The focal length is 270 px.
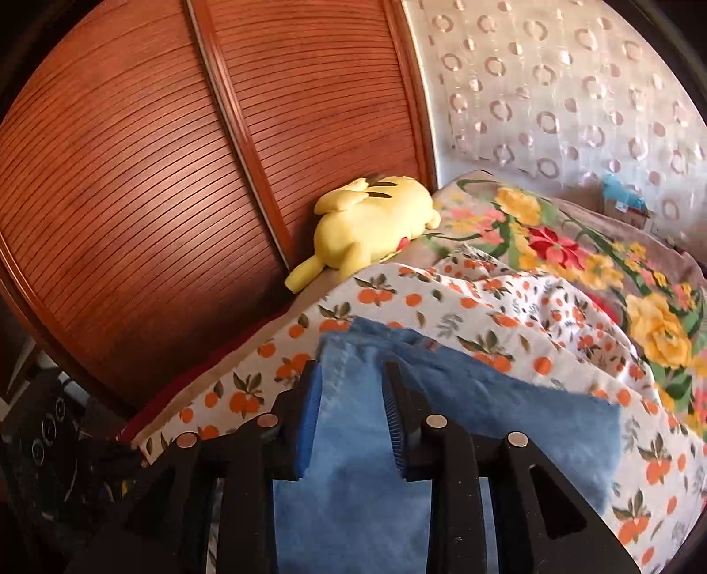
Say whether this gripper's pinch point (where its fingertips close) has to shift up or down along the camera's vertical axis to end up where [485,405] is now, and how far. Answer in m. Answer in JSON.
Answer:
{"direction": "down", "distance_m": 0.032}

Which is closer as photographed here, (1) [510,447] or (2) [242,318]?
(1) [510,447]

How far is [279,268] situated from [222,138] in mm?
410

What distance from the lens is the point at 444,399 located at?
0.169m

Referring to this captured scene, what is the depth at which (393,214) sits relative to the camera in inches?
26.07

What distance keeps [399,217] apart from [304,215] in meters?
0.267

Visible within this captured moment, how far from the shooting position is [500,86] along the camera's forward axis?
3.621ft

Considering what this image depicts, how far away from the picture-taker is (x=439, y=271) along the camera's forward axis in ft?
2.035

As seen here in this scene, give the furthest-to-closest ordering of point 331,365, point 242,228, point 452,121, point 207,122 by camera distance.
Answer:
1. point 452,121
2. point 242,228
3. point 207,122
4. point 331,365

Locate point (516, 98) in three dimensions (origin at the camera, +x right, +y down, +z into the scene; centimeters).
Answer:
(98.4, -120.7, 108.8)

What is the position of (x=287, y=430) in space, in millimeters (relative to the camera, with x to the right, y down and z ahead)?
(-20, 40, 78)

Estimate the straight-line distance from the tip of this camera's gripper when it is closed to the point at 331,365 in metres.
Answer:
0.082

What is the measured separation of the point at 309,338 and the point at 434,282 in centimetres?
16.2

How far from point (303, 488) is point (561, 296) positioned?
24.20 inches

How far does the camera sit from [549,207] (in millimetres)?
800

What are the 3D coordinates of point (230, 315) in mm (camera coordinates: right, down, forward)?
(-342, 40, 739)

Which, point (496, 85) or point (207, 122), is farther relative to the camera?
point (496, 85)

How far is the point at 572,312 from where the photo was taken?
18.48 inches

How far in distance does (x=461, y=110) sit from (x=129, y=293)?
2007 millimetres

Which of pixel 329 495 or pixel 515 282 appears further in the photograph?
pixel 515 282

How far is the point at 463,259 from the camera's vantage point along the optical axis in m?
0.611

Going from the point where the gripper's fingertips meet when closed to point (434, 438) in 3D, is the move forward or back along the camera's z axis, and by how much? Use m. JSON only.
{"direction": "back", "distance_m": 0.056}

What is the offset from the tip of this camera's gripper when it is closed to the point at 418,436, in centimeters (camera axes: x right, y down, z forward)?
(1.9, 0.4, -5.4)

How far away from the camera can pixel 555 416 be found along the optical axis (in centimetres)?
13.6

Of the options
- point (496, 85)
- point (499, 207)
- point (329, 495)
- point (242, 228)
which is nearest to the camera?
point (329, 495)

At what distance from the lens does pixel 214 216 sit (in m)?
0.602

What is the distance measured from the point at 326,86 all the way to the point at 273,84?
0.167m
